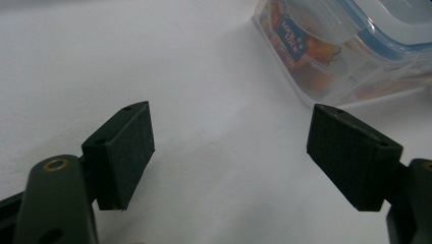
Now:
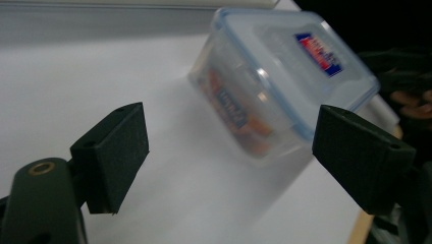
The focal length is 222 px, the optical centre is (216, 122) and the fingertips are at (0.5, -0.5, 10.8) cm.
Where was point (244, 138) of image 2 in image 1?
[301, 73]
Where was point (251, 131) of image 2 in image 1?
[310, 60]
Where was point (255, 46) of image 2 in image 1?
out of view
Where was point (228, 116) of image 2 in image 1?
[287, 49]
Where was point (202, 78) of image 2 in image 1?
[264, 14]
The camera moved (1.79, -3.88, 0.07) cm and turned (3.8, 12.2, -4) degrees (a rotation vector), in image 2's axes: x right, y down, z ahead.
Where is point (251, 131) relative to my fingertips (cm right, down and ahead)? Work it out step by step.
In image 1: (310, 60)
Lens distortion: small
Corrected for the turn = (310, 60) rotated by (-3.8, -12.2, 4) degrees = (260, 84)
Parallax in y = 84 − 131 = -47 px
Pixels from centre = 84 − 122 = -38 px
Depth = (focal length × move down − pixels from centre × move ahead) / parallax = (222 × (-3.88) − (-38) × 0.07) / (-47) = (-861.36 − (-2.66)) / (-47) = -858.7 / (-47) = 18.3 cm
Right of the camera = (x − centre x) × depth / focal length = (251 − 216) × 18.3 / 222 = 2.9 cm
Down from the camera = (y − centre y) × depth / focal length = (131 − 122) × 18.3 / 222 = 0.7 cm
Offset = (right, down, depth) − fingertips = (2.9, 0.7, 18.3) − (0.5, -0.5, 10.8) = (2.4, 1.2, 7.5) cm
Between the fingers? no
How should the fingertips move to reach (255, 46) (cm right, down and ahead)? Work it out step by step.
In image 1: out of view, so can't triangulate
Estimated depth ≈ 16.5 cm
Right of the camera = (x − centre x) × depth / focal length = (255 − 216) × 16.5 / 222 = 2.9 cm
Down from the camera = (y − centre y) × depth / focal length = (46 − 122) × 16.5 / 222 = -5.6 cm
Offset = (right, down, depth) − fingertips = (2.9, -5.6, 16.5) − (0.5, -0.5, 10.8) = (2.4, -5.1, 5.7) cm
Between the fingers? no
